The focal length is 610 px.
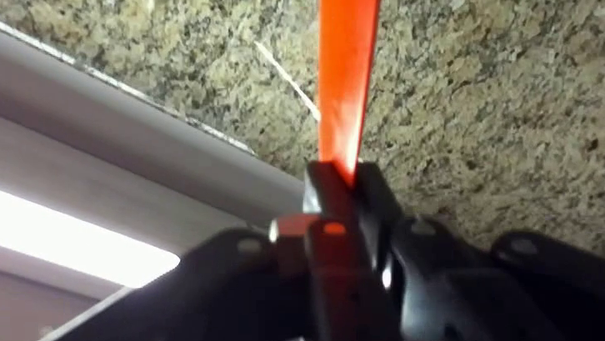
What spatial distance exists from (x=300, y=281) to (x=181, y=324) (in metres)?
0.03

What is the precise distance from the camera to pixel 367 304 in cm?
9.9

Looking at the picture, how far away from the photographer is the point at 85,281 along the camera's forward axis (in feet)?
0.91

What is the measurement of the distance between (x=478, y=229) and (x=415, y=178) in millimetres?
105

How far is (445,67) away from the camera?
476mm

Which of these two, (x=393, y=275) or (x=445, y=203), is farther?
(x=445, y=203)

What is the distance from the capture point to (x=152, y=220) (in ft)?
1.07

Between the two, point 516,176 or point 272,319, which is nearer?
point 272,319

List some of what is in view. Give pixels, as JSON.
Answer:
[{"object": "handle", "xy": [352, 1]}]

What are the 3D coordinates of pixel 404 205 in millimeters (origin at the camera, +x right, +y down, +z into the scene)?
(86, 29, 540)

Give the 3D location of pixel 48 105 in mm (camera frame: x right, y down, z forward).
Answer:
(-150, -38, 347)

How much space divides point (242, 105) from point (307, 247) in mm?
310

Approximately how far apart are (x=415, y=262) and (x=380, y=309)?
0.084 feet

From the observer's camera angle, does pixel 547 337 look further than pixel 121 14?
No

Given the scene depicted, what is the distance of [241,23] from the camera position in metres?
0.39

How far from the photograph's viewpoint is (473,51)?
1.569 feet

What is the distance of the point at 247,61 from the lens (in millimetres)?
408

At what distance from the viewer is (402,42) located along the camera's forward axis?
0.45 m
